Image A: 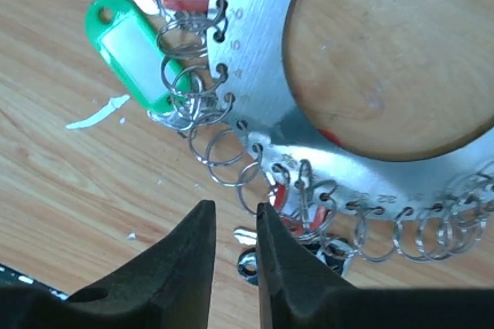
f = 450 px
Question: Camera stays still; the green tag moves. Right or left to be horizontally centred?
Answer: right

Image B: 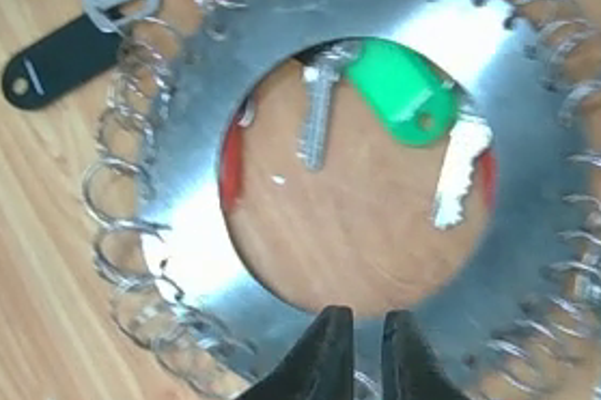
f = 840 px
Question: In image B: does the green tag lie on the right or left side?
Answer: right

